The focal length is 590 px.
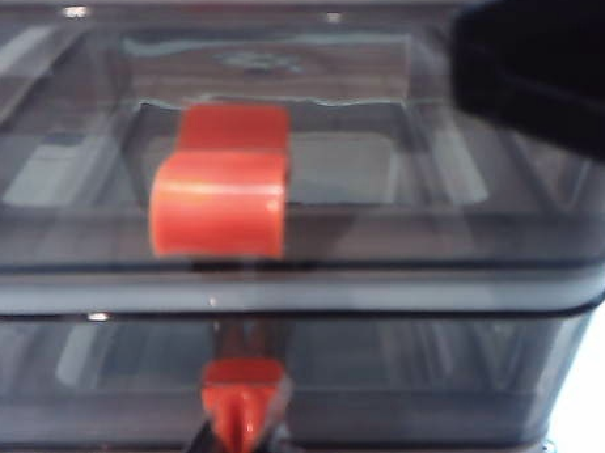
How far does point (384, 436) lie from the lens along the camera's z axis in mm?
129

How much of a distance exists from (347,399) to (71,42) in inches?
3.35

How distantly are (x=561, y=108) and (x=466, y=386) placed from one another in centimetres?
7.8

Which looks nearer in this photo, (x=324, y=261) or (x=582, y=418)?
(x=324, y=261)

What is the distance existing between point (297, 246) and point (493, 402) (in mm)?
61

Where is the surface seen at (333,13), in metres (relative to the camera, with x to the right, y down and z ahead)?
(0.004, -0.027, 0.073)

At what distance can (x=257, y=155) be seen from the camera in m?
0.084

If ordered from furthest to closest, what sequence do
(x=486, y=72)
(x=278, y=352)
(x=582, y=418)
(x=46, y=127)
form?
1. (x=582, y=418)
2. (x=278, y=352)
3. (x=46, y=127)
4. (x=486, y=72)

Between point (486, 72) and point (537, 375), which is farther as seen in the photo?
point (537, 375)

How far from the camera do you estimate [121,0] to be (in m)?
0.071

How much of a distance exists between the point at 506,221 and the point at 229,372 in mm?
56

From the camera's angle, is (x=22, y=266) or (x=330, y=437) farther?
(x=330, y=437)

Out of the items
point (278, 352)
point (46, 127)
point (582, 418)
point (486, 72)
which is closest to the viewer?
point (486, 72)

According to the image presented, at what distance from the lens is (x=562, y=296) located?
110 millimetres

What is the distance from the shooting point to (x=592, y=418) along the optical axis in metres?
0.205

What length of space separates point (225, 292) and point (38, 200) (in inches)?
1.31

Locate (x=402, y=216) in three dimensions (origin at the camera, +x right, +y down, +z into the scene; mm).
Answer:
(16, -2, 98)

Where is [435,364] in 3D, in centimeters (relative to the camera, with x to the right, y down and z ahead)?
(2.6, 2.7, 11.9)

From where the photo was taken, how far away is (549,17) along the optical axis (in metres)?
0.060

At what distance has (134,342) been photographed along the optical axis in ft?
0.358

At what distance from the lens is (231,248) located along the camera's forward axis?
8.3 centimetres

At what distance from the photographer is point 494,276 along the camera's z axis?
10.5 centimetres

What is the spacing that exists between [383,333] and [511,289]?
0.024 m
